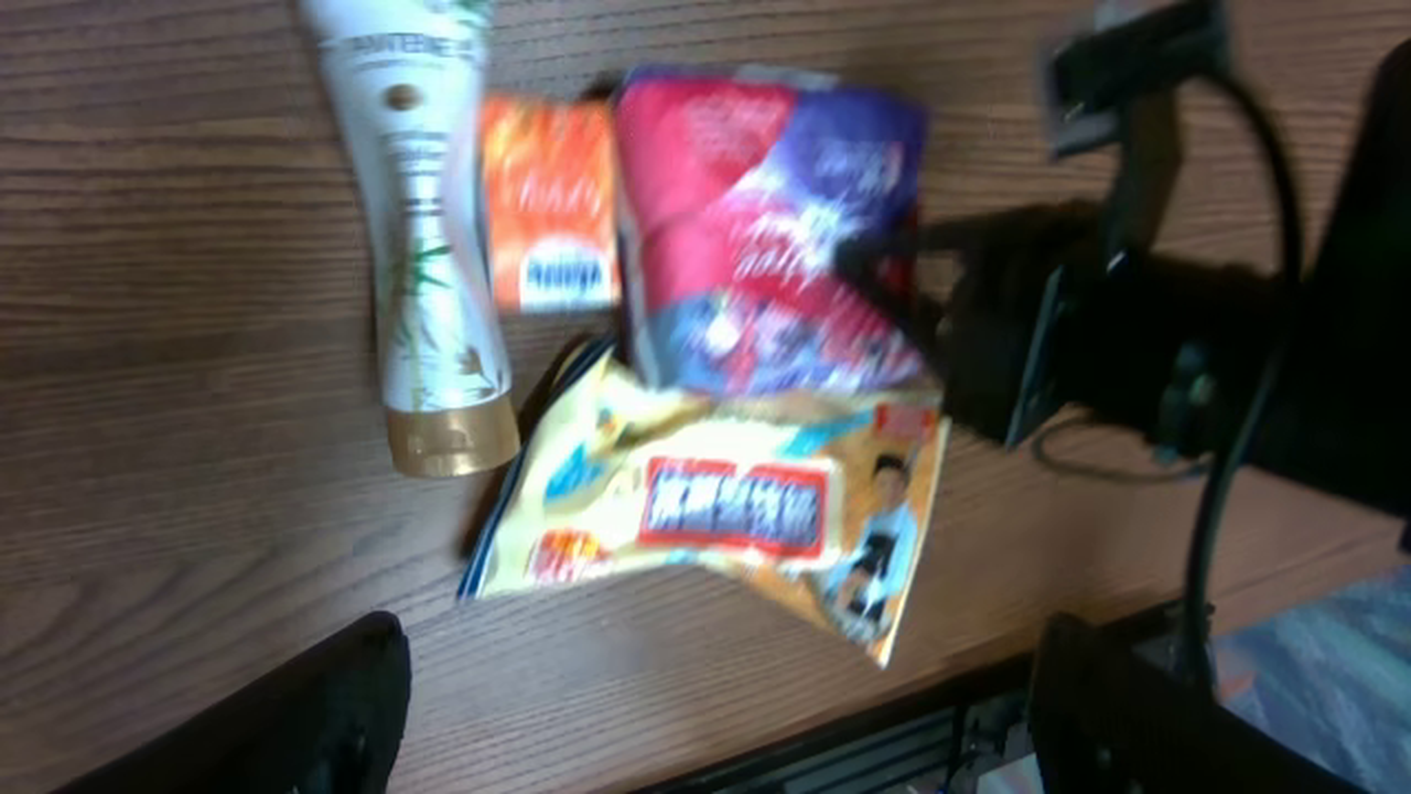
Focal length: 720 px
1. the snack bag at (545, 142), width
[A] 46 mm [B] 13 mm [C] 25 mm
[A] 46 mm
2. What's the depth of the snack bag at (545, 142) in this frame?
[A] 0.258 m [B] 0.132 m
[A] 0.258 m
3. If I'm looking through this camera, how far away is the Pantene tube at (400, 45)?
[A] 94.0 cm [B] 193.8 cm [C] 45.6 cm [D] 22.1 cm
[D] 22.1 cm
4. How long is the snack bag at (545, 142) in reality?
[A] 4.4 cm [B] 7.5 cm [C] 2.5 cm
[B] 7.5 cm
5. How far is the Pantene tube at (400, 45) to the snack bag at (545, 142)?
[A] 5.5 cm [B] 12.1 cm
[A] 5.5 cm
